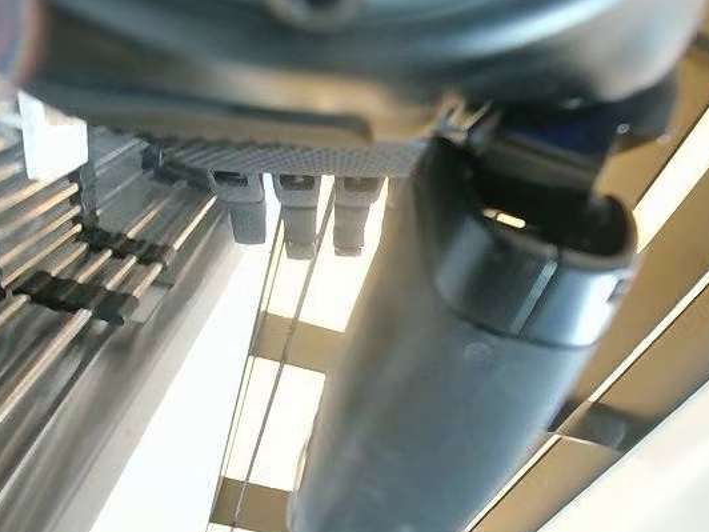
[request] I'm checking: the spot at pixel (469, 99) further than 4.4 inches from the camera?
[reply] Nope.
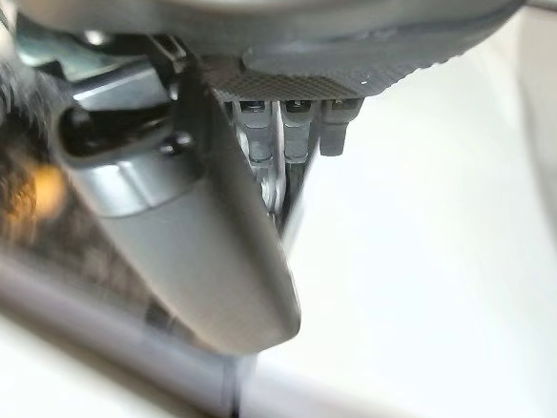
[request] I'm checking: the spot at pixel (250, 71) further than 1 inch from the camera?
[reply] Yep.
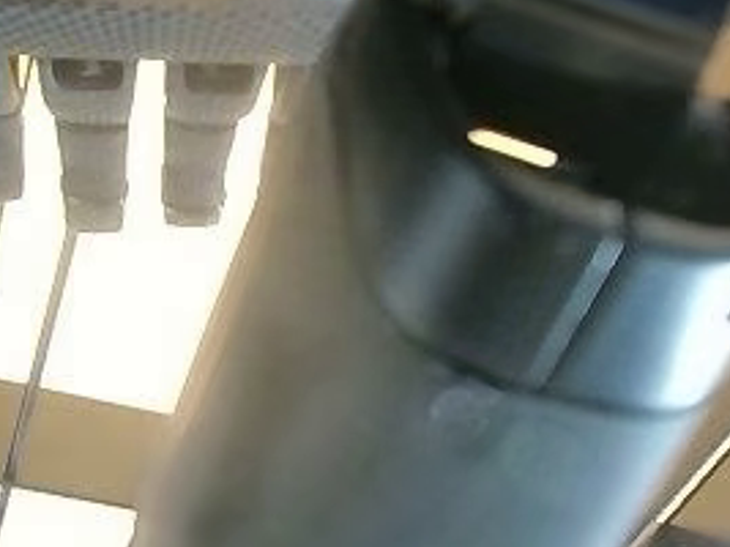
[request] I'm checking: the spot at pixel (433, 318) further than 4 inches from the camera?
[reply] Nope.
